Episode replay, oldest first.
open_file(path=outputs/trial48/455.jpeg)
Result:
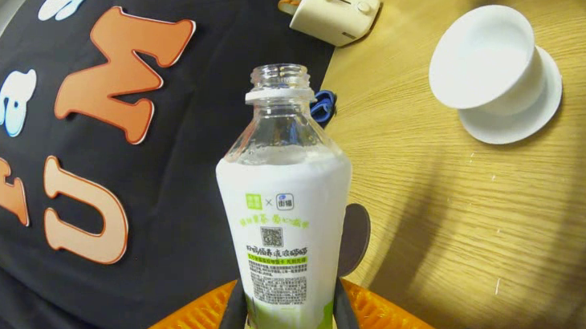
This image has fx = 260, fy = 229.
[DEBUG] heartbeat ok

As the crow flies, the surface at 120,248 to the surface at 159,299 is 226 mm.
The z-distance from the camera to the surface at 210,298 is 110 mm.
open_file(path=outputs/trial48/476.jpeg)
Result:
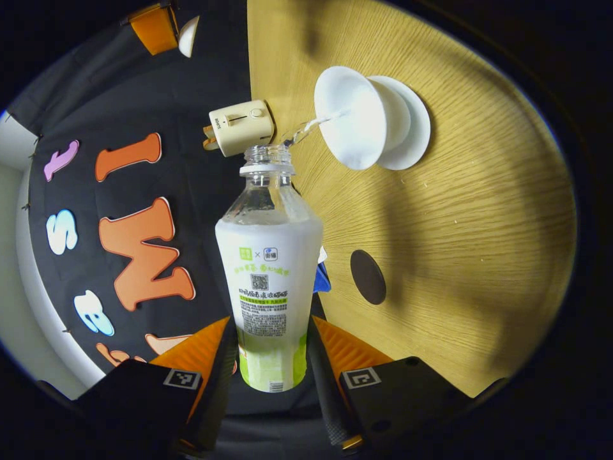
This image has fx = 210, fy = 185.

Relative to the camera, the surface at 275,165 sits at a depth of 104 mm.
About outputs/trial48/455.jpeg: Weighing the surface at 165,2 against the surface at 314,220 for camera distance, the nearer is the surface at 314,220.
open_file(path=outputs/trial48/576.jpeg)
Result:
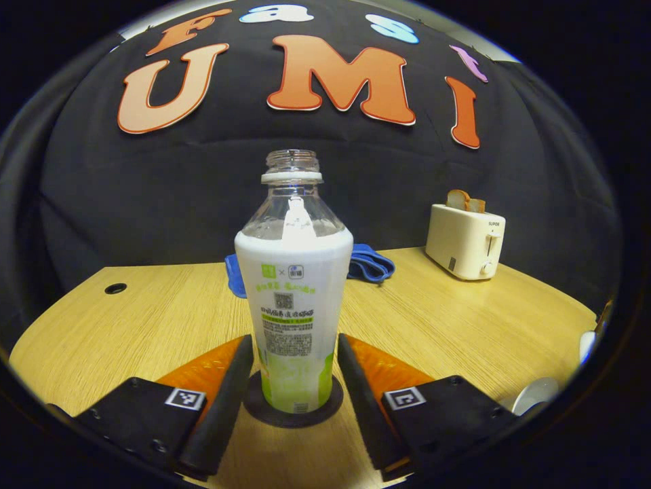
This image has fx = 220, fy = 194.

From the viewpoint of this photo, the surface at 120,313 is 218 mm away.
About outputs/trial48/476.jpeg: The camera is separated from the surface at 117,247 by 463 mm.
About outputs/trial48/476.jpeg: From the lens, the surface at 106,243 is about 444 mm away.
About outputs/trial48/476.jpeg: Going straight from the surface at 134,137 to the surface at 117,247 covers 425 mm.
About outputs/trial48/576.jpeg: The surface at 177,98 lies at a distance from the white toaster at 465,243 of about 731 mm.
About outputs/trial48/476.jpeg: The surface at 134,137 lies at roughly 401 mm from the camera.
